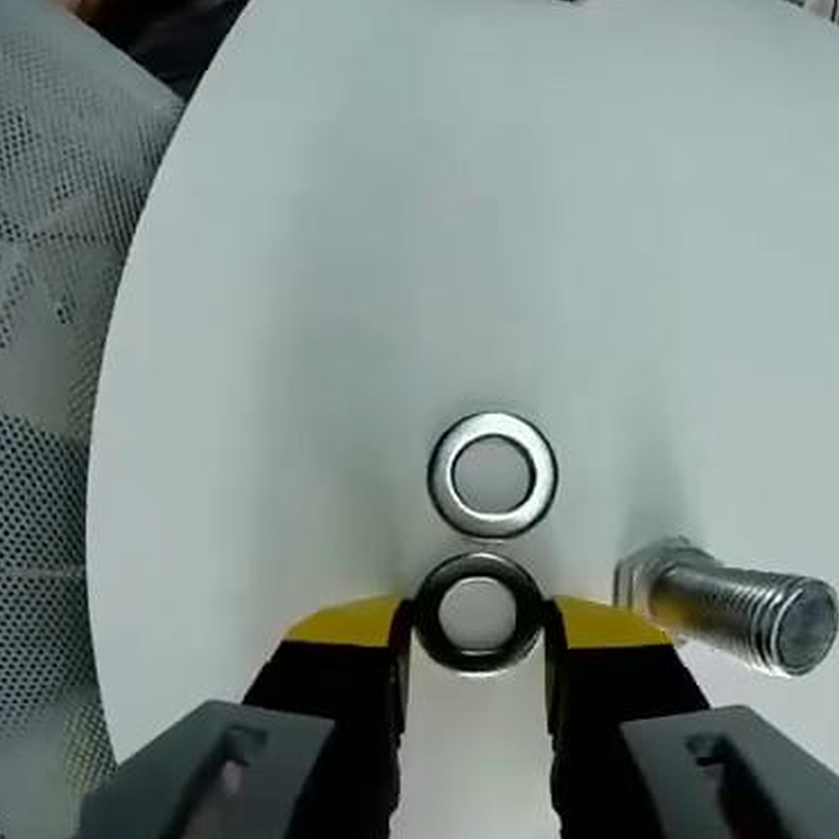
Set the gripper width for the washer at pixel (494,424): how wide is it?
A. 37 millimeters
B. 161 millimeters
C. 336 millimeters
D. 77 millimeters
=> A. 37 millimeters
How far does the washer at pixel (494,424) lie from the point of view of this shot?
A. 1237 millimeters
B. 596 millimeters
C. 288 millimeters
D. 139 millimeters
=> D. 139 millimeters
